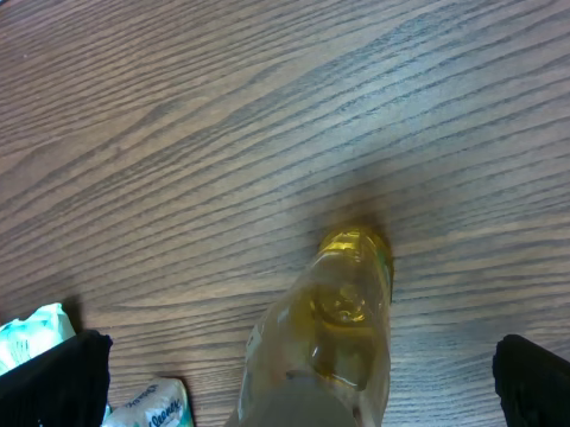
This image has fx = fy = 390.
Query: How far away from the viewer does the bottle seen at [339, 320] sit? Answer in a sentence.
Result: From where the picture was taken, the bottle seen at [339, 320] is about 0.107 meters away.
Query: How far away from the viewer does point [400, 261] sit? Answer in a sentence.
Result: From where the picture was taken, point [400, 261] is about 0.219 meters away.
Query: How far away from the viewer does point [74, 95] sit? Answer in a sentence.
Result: From where the picture was taken, point [74, 95] is about 0.263 meters away.
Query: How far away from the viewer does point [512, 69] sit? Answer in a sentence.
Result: From where the picture was taken, point [512, 69] is about 0.191 meters away.
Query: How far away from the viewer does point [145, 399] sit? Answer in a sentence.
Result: From where the picture was taken, point [145, 399] is about 0.245 meters away.
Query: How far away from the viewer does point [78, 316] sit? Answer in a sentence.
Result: From where the picture was taken, point [78, 316] is about 0.285 meters away.
